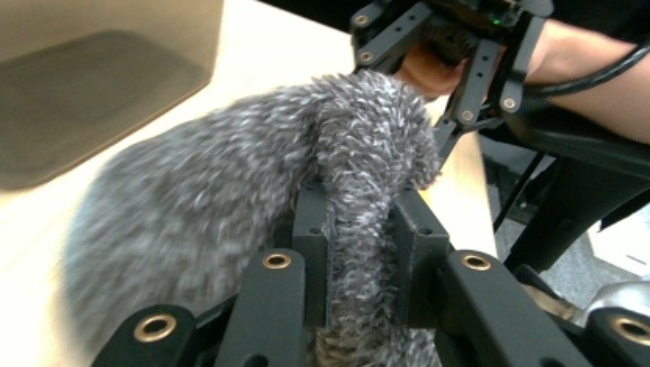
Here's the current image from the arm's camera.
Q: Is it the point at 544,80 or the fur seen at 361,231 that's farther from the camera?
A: the point at 544,80
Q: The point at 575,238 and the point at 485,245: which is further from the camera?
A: the point at 575,238
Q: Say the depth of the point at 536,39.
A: 17.1 centimeters
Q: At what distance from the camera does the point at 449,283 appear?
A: 6.9 centimeters
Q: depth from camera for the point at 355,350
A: 8.3 centimeters
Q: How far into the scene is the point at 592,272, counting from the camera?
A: 126.6 centimeters
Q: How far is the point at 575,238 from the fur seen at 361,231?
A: 51.9 centimeters
